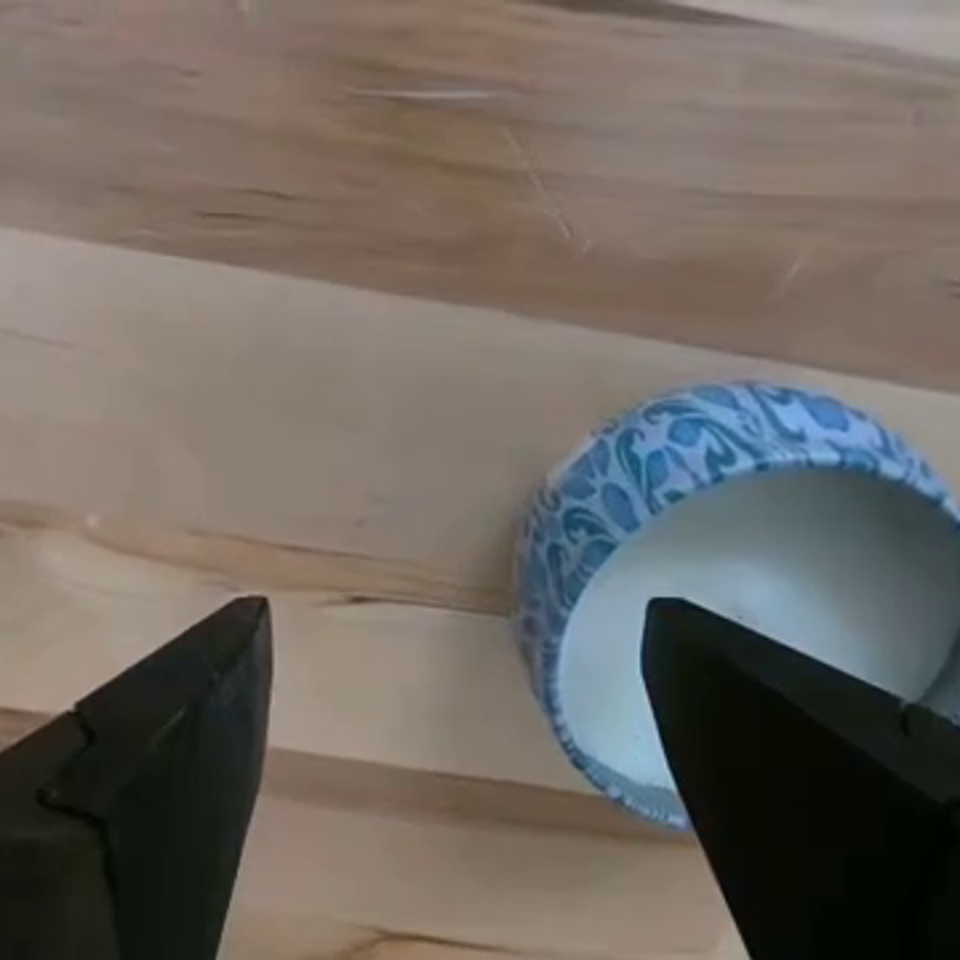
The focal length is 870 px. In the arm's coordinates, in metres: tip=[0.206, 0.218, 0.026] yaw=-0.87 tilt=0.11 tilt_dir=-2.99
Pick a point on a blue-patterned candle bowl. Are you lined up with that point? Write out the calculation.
Blue-patterned candle bowl: at (740, 502)
Where the gripper would land: (472, 497)
Error right in the image ≈ 0.034 m
Error up in the image ≈ 0.012 m
Image right, in the arm's axes = (cos(yaw), sin(yaw)) = (cos(-0.87), sin(-0.87)) = (0.645, -0.764)
Image up, in the arm's axes = (-sin(yaw), cos(yaw)) = (0.764, 0.645)
Move = error right × image right + error up × image up = 0.034 × (0.645, -0.764) + 0.012 × (0.764, 0.645) = (0.031, -0.018) m
New position = tip + move = (0.206, 0.218) + (0.031, -0.018) = (0.237, 0.200) m
Length of the move = √(0.031² + (-0.018)²) = 0.036 m
Lined up (within 0.02 m)? 0.036 ≥ 0.02, so no
